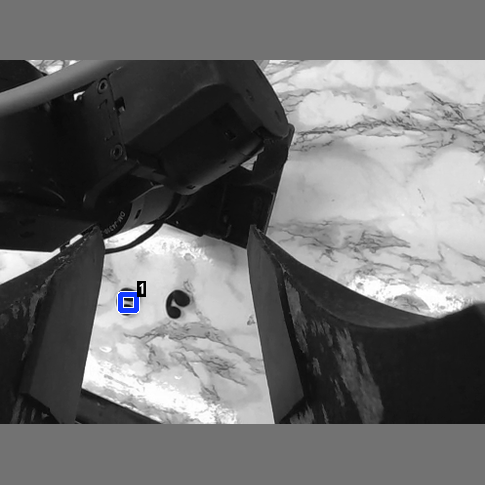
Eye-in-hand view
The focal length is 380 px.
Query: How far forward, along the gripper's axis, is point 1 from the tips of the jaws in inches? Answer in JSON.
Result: {"result_in": 3.4}
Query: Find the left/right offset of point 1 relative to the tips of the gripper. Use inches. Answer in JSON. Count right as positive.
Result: {"right_in": -2.2}
